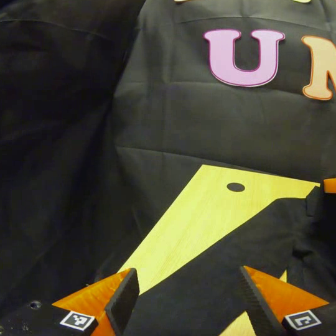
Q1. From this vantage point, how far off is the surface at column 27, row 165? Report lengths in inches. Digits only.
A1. 17.3

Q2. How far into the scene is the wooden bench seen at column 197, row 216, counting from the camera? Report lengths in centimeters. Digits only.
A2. 38.9

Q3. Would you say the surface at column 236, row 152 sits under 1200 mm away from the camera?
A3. yes

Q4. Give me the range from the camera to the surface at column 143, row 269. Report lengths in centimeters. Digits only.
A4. 25.9

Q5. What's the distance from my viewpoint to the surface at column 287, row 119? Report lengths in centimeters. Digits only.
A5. 57.9

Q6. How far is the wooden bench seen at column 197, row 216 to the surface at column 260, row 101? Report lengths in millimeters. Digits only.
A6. 517

